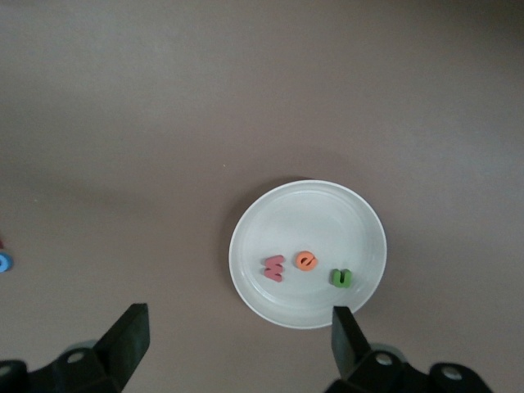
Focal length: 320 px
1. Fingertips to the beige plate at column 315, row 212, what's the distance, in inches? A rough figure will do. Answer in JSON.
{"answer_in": 10}
